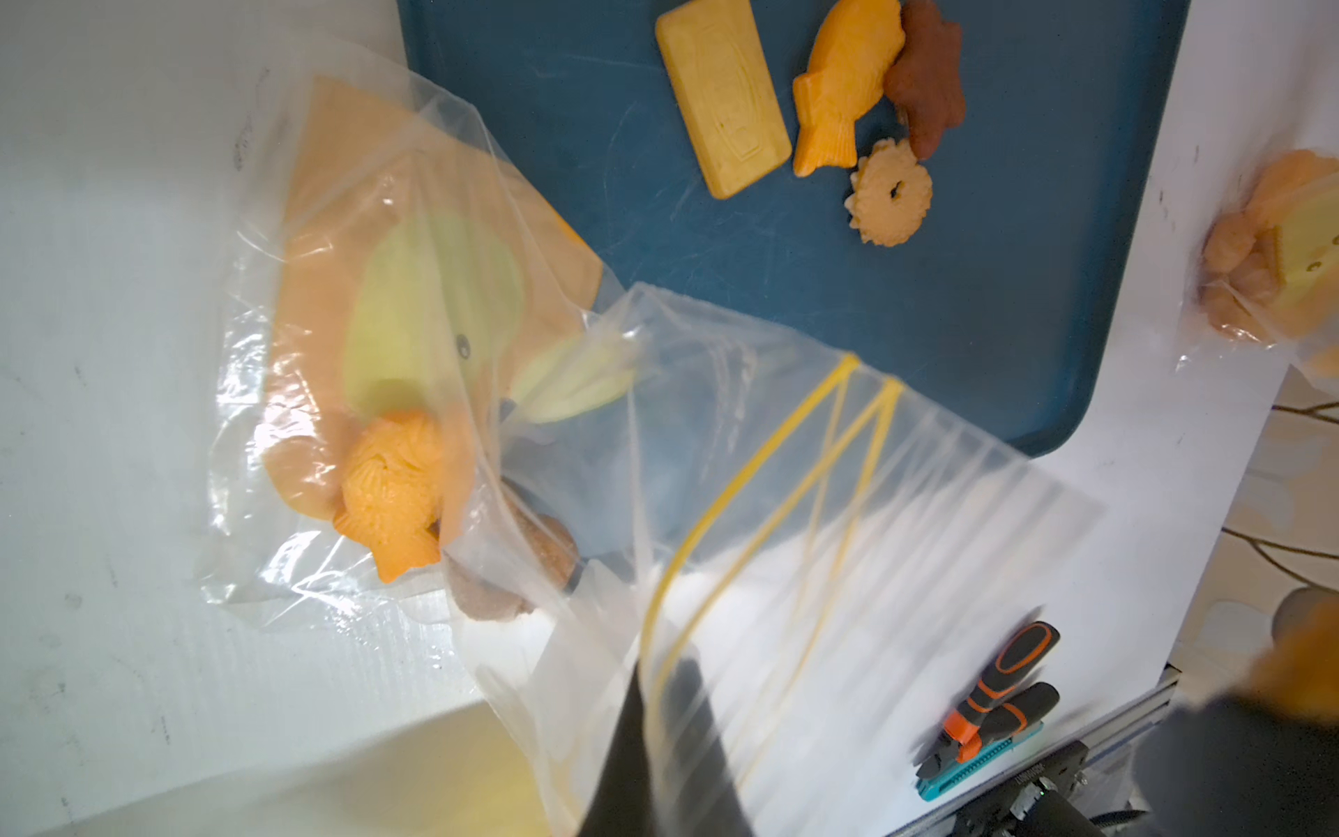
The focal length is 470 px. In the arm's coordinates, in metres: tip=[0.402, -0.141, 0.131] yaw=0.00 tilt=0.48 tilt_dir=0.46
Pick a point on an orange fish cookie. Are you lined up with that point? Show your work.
Orange fish cookie: at (392, 494)
Spot straight below the gripper: (554, 481)
Error right in the picture ~ -0.055 m
Error up in the picture ~ 0.011 m (measured parallel to the ground, though from here the point appears below the landing spot)
Picture right, in the arm's axes = (cos(yaw), sin(yaw)) = (cos(0.00), sin(0.00)) = (1.000, 0.000)
Picture up, in the arm's axes = (-sin(yaw), cos(yaw)) = (0.000, 1.000)
Move = error right * picture right + error up * picture up = -0.055 * (1.000, 0.000) + 0.011 * (0.000, 1.000) = (-0.055, 0.011) m
Goal = tip + move = (0.402, -0.141) + (-0.055, 0.011) = (0.347, -0.130) m
Distance to move = sqrt((-0.055)**2 + 0.011**2) = 0.056 m
Lined up (within 0.02 m)? 0.056 >= 0.02, so no
